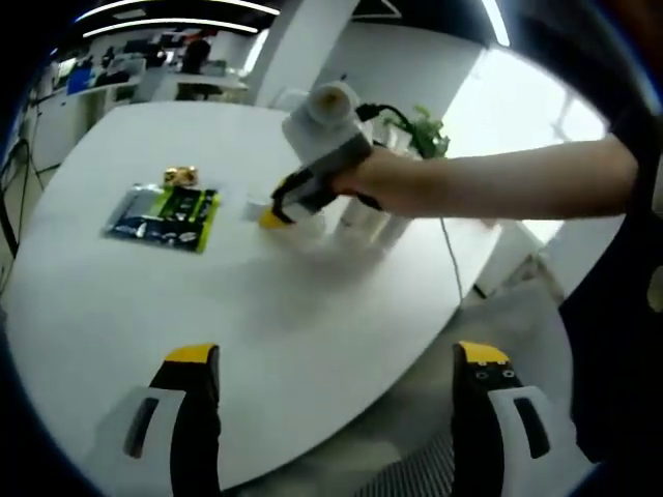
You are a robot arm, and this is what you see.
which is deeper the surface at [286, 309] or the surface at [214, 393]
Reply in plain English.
That would be the surface at [286, 309].
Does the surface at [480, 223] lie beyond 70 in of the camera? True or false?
false
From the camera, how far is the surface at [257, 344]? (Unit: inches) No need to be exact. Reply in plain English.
It's 7 in away.
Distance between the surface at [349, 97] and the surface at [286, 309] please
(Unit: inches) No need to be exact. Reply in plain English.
roughly 8 in
